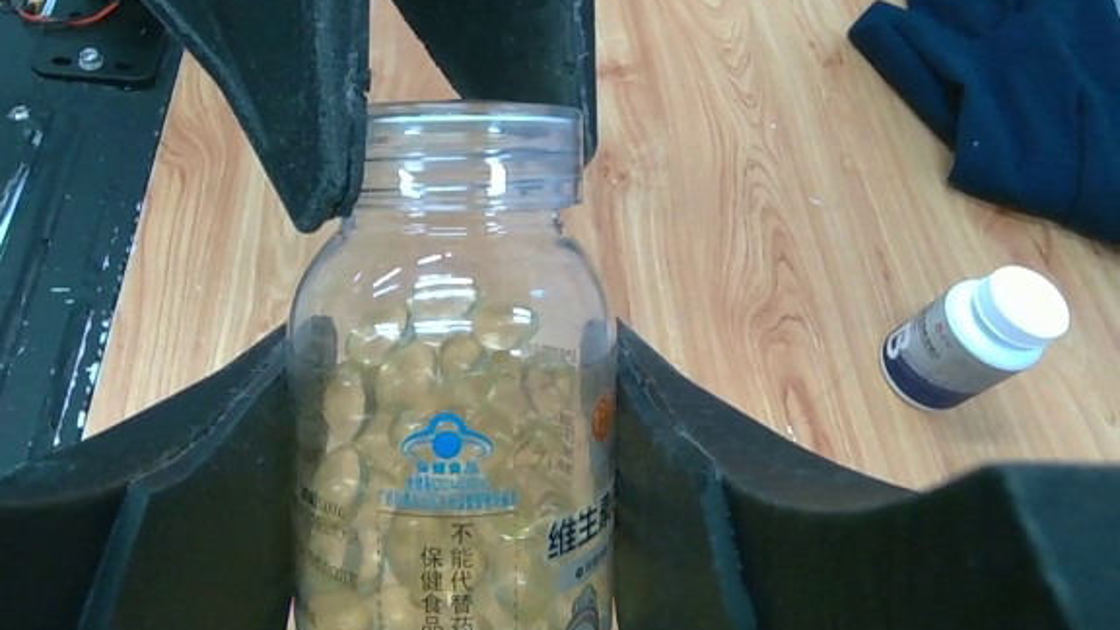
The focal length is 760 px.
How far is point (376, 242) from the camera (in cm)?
10.1
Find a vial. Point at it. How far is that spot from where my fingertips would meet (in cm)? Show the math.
Where the fingertips would meet: pixel (459, 334), depth ≈ 14.9 cm
Vial: pixel (992, 325), depth ≈ 36.0 cm
Ahead = object depth − fingertip depth = 36.0 − 14.9 = 21.1 cm
Right of the fingertips ≈ 24.7 cm
Down from the fingertips ≈ 2.4 cm
Distance = √(ahead² + right² + down²) = √(21.1² + 24.7² + 2.4²) = 32.6 cm
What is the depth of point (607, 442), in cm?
10.6
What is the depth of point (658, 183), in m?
0.48
